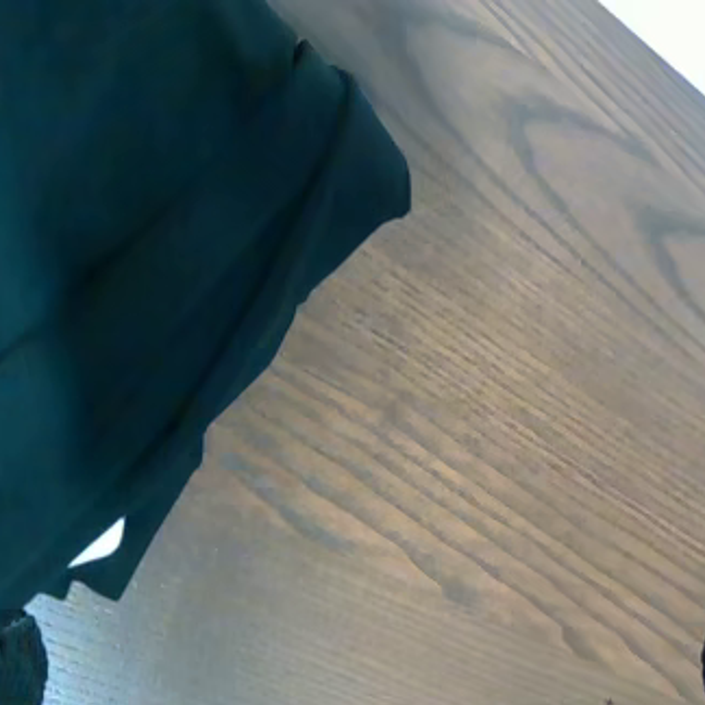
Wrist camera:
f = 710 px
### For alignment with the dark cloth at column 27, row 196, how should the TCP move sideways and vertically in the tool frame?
left: 97 millimetres / up: 35 millimetres

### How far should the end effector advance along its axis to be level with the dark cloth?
approximately 129 millimetres

